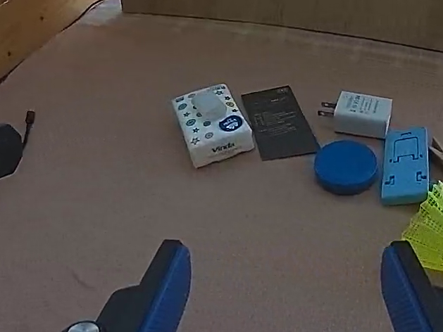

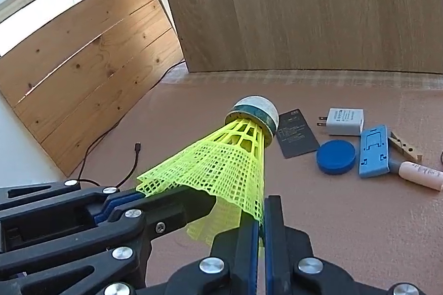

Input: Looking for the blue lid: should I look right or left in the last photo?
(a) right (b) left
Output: a
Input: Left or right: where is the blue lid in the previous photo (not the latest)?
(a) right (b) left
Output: a
